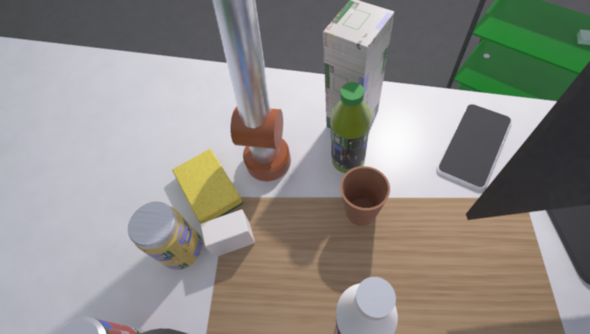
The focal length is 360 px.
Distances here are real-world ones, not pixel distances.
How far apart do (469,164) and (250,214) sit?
1.178 feet

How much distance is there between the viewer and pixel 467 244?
51.6 cm

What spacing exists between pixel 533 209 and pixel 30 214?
758 millimetres

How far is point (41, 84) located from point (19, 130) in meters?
0.122

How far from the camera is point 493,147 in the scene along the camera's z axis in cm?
58.2

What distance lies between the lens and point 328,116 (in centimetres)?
61.3

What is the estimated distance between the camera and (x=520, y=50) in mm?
1189

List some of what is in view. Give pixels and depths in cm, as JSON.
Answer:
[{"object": "phone", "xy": [474, 146], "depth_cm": 58.7}, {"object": "jar", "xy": [165, 235], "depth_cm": 44.9}, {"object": "bottle", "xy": [350, 129], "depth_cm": 49.0}]

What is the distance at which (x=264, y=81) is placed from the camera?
460 mm

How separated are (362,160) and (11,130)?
0.693 m

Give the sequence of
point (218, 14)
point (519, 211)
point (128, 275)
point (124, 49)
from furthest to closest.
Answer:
point (124, 49) > point (128, 275) > point (519, 211) > point (218, 14)

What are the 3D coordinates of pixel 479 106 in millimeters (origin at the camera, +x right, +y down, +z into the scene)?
(323, -105, 625)

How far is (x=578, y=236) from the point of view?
1.635 feet

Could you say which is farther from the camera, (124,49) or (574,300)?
(124,49)

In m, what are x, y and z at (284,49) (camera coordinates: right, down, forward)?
(-0.059, -0.645, 1.970)

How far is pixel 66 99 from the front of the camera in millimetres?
745

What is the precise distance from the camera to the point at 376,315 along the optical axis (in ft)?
0.881

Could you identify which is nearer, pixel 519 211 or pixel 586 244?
pixel 519 211
